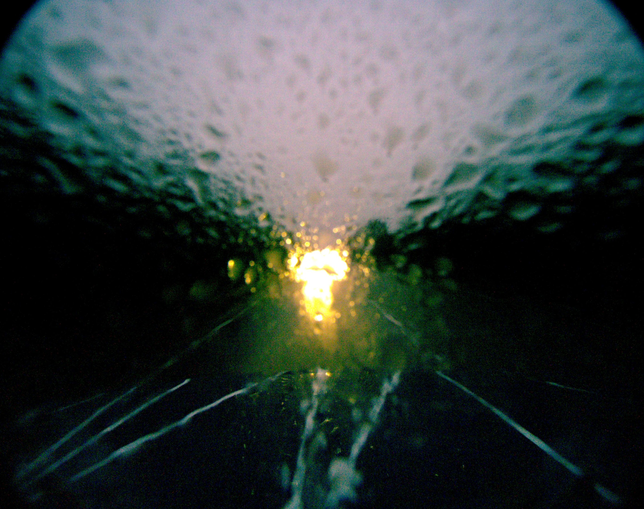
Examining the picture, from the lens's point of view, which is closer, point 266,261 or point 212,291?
point 212,291

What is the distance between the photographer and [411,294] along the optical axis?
918 cm

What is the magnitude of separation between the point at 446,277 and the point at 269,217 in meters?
70.3

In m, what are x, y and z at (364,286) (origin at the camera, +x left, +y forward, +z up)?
(-2.13, 11.55, -1.51)

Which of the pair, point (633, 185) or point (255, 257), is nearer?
point (633, 185)

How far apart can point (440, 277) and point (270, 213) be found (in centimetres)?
7120

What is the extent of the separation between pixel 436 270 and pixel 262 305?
14.7 meters

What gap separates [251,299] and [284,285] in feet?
13.5

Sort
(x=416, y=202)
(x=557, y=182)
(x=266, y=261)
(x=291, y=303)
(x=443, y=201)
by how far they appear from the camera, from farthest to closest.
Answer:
(x=266, y=261)
(x=416, y=202)
(x=443, y=201)
(x=557, y=182)
(x=291, y=303)

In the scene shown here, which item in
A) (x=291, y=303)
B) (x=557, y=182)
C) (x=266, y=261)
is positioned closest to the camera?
(x=291, y=303)

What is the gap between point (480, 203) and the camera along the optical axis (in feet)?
54.8

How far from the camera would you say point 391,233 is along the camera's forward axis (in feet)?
128

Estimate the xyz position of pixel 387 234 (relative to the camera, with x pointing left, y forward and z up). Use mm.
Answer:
(-11269, 39634, 3976)

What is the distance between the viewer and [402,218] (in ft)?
95.1

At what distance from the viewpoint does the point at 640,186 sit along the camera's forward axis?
785 centimetres

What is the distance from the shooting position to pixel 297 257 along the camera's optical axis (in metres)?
56.8

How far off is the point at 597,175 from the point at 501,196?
12.6ft

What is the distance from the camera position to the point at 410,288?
10.5 meters

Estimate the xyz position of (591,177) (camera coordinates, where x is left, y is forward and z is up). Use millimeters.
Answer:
(-12001, 10125, 3554)

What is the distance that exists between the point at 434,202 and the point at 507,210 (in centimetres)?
995

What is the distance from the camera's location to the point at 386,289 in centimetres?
1059

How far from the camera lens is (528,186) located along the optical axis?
1235 cm

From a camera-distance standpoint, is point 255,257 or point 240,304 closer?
point 240,304
